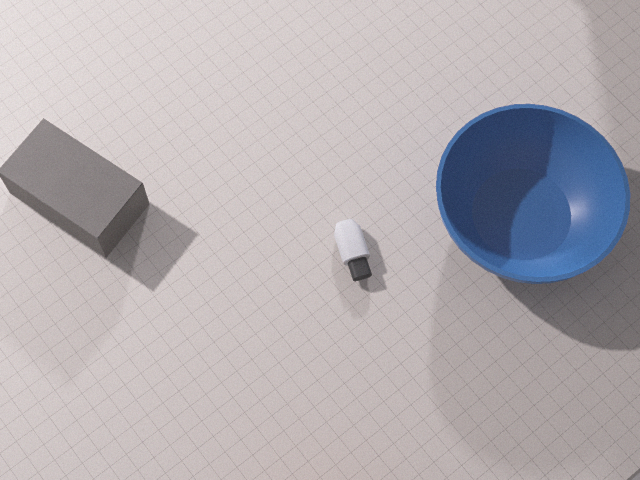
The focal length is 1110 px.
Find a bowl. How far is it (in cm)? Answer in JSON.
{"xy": [532, 193], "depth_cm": 71.7}
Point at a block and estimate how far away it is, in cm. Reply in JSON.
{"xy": [74, 187], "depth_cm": 68.1}
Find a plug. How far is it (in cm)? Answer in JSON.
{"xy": [353, 249], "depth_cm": 69.2}
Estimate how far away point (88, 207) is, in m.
0.68
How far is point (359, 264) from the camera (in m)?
0.69
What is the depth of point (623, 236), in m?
0.71
